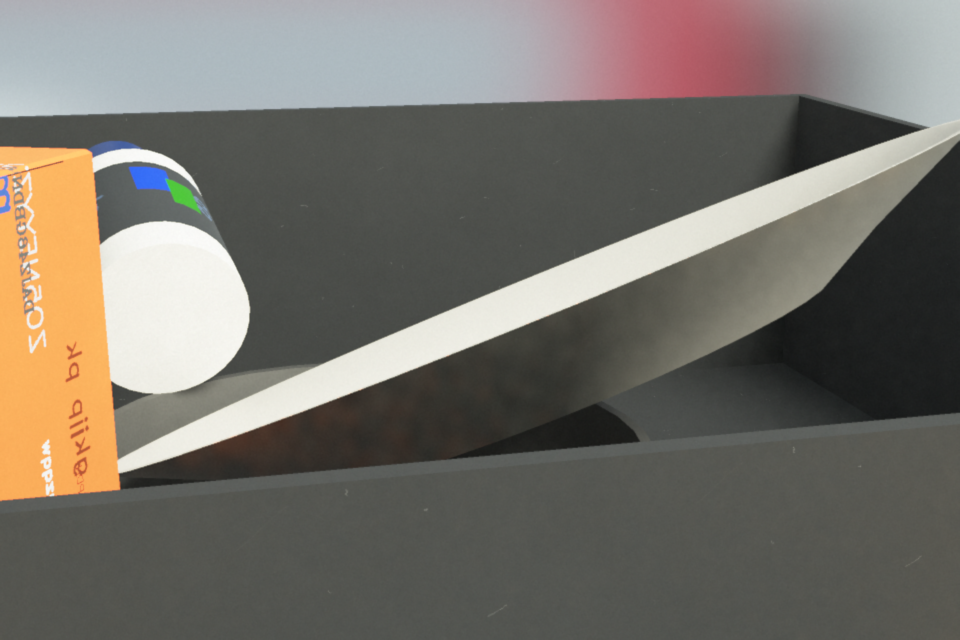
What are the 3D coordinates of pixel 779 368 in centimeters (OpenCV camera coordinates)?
(13.0, 2.1, 70.5)

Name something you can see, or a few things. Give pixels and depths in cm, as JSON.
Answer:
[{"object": "bottle", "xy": [163, 274], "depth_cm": 46.8}]

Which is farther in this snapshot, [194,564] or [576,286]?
[576,286]

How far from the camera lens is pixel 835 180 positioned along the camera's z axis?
466 millimetres

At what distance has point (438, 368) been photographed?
12.19 inches

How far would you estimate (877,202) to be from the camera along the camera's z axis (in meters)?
0.346

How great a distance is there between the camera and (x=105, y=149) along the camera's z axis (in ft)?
1.794

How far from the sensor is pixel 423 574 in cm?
24.9

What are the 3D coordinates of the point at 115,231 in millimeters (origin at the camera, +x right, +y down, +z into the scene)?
(-106, -26, 475)

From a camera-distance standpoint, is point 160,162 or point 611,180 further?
point 611,180

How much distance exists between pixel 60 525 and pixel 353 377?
0.897 feet

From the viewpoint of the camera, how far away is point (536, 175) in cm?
65.8

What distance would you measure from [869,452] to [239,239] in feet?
1.313

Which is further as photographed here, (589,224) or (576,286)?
(589,224)

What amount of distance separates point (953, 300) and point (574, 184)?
0.532 feet

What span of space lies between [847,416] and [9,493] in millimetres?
419

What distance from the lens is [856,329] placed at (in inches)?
25.56

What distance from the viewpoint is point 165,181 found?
1.659 ft
